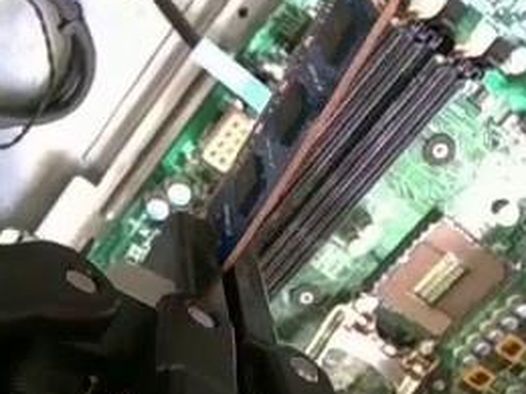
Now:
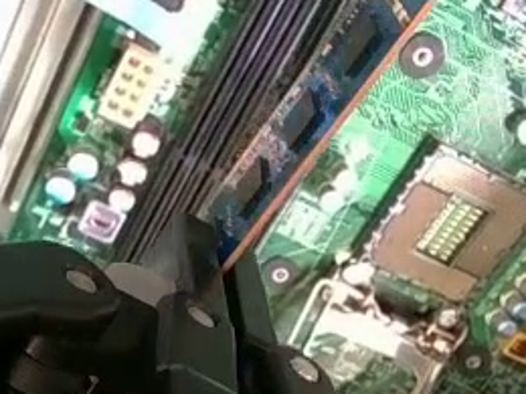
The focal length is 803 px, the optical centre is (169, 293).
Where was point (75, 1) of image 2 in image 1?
[195, 70]
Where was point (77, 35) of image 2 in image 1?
[189, 94]
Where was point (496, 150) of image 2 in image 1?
[482, 226]
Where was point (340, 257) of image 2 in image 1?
[355, 290]
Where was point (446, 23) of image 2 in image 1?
[460, 129]
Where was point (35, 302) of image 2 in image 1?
on the gripper
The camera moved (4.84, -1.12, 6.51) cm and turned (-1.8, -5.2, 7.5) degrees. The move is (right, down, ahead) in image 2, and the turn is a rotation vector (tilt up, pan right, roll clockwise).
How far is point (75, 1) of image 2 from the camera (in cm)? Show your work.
Match in image 1: (195, 70)
Lens distortion: small
Without the rotation = (195, 70) rotated by (1.8, 5.2, -7.5) degrees = (237, 35)
Parallax in x = 237 − 75 = 162 px
Pixels from centre = 237 − 169 = 68 px
Depth = (focal length × move right − pixels from centre × move ahead) / parallax = (803 × 4.84 − 68 × 6.51) / 162 = (3886.52 − 442.68) / 162 = 3443.84 / 162 = 21.3 cm
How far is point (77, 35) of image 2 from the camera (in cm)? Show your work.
Match in image 1: (189, 94)
Lens distortion: small
Without the rotation = (189, 94) rotated by (1.8, 5.2, -7.5) degrees = (234, 60)
Parallax in x = 234 − 77 = 157 px
Pixels from centre = 234 − 169 = 65 px
Depth = (focal length × move right − pixels from centre × move ahead) / parallax = (803 × 4.84 − 65 × 6.51) / 157 = (3886.52 − 423.15) / 157 = 3463.37 / 157 = 22.1 cm
